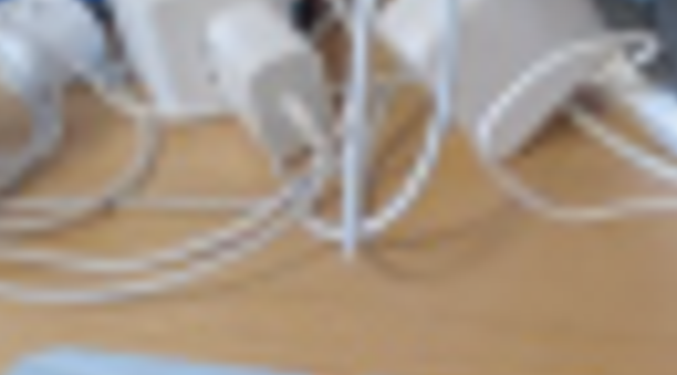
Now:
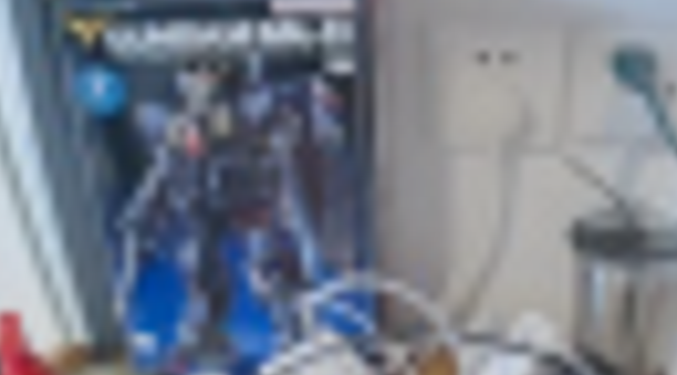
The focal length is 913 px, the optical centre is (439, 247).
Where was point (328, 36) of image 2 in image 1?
out of view
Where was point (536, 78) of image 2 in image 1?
out of view
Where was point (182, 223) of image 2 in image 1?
out of view
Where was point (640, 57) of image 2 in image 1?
out of view
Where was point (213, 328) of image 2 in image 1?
out of view
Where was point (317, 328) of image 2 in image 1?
out of view
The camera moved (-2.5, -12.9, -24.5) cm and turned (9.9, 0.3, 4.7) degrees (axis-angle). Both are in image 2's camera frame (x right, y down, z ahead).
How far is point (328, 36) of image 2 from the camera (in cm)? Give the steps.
In image 1: out of view, so can't triangulate
Estimated depth ≈ 49.9 cm
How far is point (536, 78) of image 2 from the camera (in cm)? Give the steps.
In image 1: out of view, so can't triangulate
Estimated depth ≈ 58.2 cm
